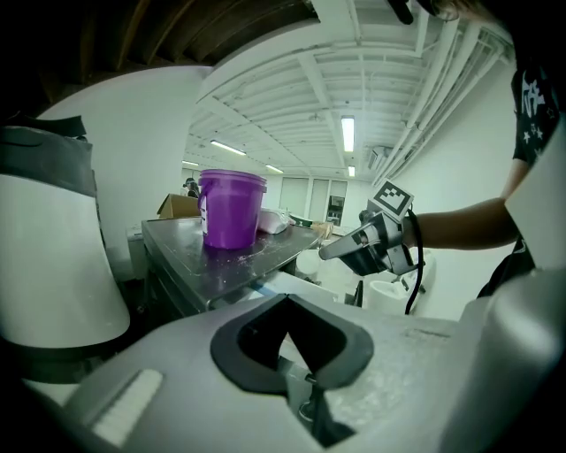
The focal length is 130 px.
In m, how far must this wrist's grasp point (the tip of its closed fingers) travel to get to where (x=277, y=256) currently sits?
0.176

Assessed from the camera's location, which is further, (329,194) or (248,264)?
(329,194)

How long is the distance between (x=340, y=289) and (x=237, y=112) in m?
3.733

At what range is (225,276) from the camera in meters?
0.184

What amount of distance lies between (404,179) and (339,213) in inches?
96.79

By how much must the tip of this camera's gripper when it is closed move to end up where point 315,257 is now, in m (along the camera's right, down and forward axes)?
(0.050, 0.001, 0.135)

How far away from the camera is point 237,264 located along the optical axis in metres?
0.223

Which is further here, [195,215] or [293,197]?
[293,197]

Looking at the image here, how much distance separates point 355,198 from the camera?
4374 mm

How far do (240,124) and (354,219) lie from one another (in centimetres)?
446.6

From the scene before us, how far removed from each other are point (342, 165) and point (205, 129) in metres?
4.023

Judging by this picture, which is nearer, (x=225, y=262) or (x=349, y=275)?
(x=225, y=262)

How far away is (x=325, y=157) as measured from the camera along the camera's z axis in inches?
152.10

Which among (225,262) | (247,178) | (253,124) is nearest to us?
(225,262)

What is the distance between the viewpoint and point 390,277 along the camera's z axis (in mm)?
1798

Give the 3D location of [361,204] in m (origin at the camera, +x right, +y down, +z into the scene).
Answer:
(2.731, -0.830, 4.327)

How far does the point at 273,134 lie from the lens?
293.2 cm

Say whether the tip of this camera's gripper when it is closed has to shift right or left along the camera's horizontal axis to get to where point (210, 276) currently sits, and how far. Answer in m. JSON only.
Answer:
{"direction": "left", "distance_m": 0.116}

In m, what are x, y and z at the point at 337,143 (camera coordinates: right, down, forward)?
(1.142, -1.817, 2.486)

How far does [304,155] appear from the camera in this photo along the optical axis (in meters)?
4.019

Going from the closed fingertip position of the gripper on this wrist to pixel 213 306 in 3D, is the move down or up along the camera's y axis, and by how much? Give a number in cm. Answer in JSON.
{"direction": "down", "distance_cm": 4.2}

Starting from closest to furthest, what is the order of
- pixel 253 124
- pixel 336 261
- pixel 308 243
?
pixel 308 243, pixel 253 124, pixel 336 261

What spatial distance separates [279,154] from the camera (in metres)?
3.997

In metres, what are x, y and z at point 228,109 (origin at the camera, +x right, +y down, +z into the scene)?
(-1.035, -2.221, 1.897)

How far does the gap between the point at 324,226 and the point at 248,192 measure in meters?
4.957

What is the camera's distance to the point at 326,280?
87.50 inches

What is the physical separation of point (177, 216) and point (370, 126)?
3.137 meters
